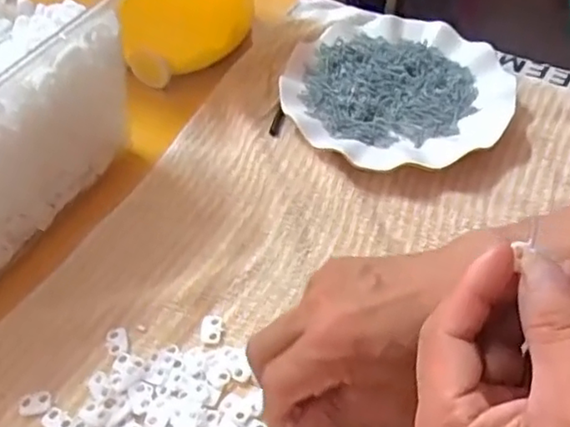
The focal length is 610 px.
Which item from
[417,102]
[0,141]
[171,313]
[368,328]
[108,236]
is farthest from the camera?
[417,102]

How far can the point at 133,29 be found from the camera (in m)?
0.480

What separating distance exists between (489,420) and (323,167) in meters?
0.279

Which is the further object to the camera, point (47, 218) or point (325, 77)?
point (325, 77)

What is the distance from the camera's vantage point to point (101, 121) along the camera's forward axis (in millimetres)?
430

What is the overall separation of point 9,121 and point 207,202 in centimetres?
15.1

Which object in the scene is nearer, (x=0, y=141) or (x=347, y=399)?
(x=347, y=399)

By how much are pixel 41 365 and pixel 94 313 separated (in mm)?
44

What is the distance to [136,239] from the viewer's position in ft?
1.423

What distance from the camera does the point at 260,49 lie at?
0.585 meters

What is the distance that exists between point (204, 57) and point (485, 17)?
1212 millimetres

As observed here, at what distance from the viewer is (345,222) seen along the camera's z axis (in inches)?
16.88

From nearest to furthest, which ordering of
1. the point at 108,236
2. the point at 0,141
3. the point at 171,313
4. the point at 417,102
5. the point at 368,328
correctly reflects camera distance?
the point at 368,328, the point at 0,141, the point at 171,313, the point at 108,236, the point at 417,102

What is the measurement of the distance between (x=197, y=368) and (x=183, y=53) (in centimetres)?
27.6

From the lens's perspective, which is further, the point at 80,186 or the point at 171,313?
the point at 80,186

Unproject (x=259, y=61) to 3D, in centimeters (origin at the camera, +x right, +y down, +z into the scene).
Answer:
(-2.3, -14.2, 57.0)

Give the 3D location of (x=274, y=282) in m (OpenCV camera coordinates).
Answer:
(-0.007, 0.046, 0.405)

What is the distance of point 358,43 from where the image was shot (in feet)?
1.778

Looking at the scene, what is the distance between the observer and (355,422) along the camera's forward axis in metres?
0.313

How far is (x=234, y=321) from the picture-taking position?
0.387m

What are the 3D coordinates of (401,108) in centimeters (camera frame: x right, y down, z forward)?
(9.4, -8.4, 49.3)

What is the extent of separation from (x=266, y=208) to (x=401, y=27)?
23.4 centimetres

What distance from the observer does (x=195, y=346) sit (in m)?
0.373
